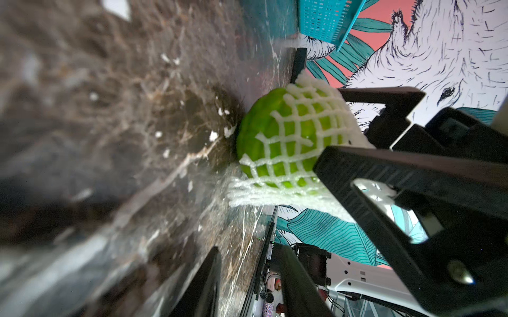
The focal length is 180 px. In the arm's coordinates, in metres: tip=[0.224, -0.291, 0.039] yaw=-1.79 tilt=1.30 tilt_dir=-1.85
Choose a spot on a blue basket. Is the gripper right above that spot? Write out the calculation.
Blue basket: pixel (327, 17)
Where the gripper would land: (249, 254)
Gap right in the image ≈ 0.396 m
Gap up in the image ≈ 0.133 m
Image right, in the arm's axes = (cos(yaw), sin(yaw)) = (cos(-1.79), sin(-1.79)) = (-0.217, -0.976)
Image up, in the arm's axes = (-sin(yaw), cos(yaw)) = (0.976, -0.217)
Move = gap right * image right + gap up * image up = 0.396 * (-0.217, -0.976) + 0.133 * (0.976, -0.217) = (0.044, -0.415) m
Target = tip + move = (0.224, -0.291) + (0.044, -0.415) = (0.268, -0.706) m
Distance to move = sqrt(0.044^2 + (-0.415)^2) = 0.417 m
Lined up (within 0.02 m)? 0.417 >= 0.02, so no
